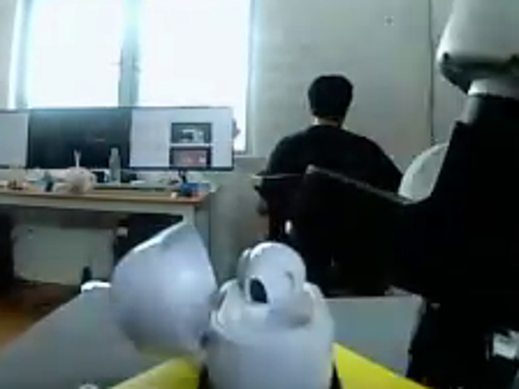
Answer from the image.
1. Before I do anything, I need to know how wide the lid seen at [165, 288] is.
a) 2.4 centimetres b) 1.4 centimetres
a)
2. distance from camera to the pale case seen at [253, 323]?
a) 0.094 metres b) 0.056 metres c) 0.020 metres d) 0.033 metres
a)
